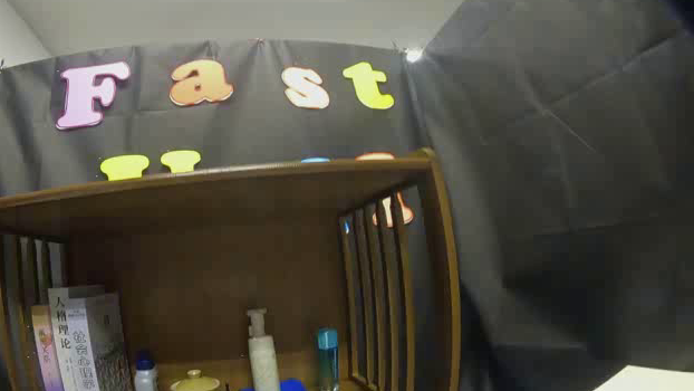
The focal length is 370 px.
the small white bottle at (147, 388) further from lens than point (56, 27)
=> nope
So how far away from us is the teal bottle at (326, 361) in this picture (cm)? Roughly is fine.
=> about 55 cm
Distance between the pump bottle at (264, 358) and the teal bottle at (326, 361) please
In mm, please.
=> about 105 mm
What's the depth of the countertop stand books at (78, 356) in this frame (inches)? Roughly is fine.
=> about 14 in
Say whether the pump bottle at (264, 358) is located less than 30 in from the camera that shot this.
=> yep
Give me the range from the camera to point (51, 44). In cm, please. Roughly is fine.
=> about 200 cm
